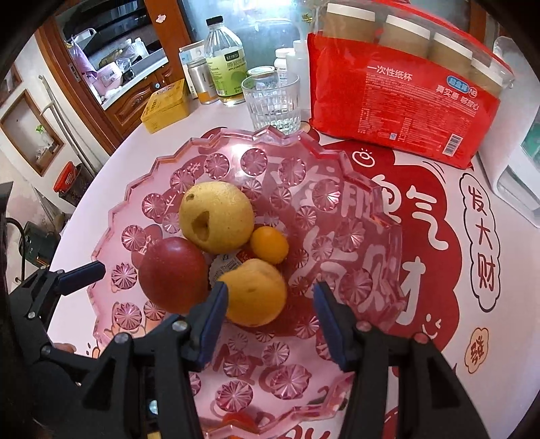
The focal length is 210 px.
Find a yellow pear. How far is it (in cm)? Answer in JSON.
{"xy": [216, 216], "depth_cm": 16.5}
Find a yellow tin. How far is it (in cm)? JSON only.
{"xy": [165, 106], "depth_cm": 33.2}
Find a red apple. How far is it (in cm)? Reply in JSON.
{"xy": [172, 274], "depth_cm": 14.2}
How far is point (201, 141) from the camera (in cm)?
20.5
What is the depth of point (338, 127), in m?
0.250
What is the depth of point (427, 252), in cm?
18.1
